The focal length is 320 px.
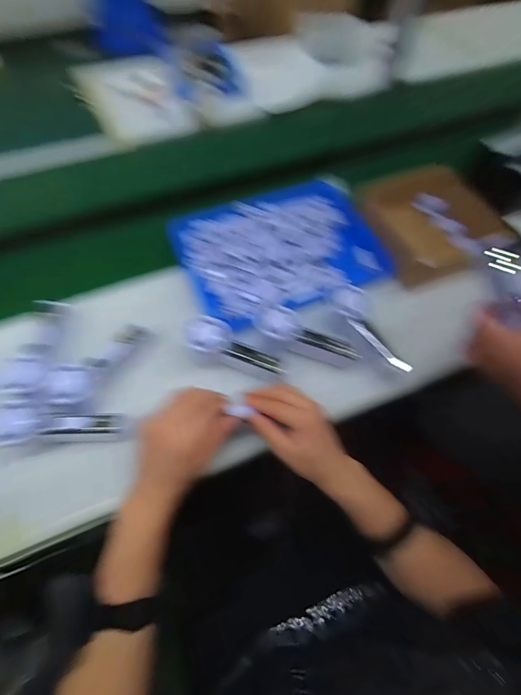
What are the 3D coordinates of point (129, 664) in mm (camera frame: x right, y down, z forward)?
(-143, 345, 352)

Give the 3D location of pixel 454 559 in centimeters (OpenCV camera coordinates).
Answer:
(22.2, 24.2, 37.0)

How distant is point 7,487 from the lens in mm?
607

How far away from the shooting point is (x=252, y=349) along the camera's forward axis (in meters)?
0.46

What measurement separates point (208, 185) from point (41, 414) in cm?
61.2

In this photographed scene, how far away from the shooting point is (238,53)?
1.00 metres

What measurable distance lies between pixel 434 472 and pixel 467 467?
67 mm

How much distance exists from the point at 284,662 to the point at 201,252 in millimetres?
549

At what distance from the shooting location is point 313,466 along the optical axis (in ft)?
1.26

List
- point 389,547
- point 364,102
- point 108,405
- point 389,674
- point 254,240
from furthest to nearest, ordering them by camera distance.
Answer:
point 364,102
point 254,240
point 108,405
point 389,547
point 389,674

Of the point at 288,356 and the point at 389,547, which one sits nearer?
the point at 389,547

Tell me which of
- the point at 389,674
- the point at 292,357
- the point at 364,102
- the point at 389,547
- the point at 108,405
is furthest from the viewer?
the point at 364,102

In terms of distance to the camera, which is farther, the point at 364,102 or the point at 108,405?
the point at 364,102

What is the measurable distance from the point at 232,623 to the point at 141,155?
0.93m

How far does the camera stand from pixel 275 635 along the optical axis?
1.276 ft

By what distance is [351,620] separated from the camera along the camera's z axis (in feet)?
1.27

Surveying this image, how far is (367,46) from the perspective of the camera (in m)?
0.86

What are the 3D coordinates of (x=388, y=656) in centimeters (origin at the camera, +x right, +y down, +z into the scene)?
(12.6, 30.4, 31.8)

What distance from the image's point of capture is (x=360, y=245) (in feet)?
1.92

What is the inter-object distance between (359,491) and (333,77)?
1.04 m

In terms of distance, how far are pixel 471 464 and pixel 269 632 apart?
0.34 meters

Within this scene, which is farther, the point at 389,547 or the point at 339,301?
the point at 339,301

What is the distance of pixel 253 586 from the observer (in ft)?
1.71
